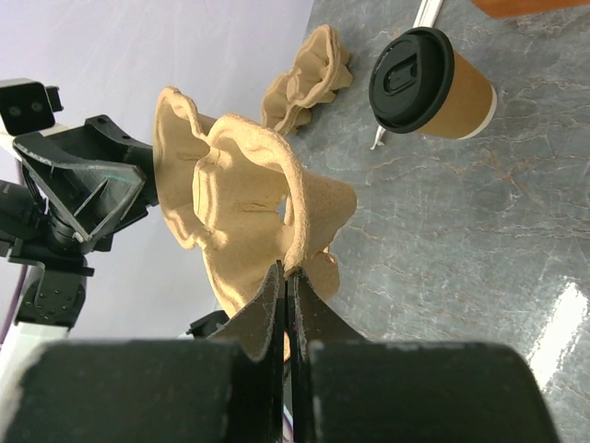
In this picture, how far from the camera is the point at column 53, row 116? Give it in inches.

12.8 inches

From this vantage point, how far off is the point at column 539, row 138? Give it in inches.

12.1 inches

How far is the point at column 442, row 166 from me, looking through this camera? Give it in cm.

38.7 centimeters

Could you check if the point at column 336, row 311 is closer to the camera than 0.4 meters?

no

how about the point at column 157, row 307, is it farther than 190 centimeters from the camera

no

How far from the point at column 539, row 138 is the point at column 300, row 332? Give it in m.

0.324 meters

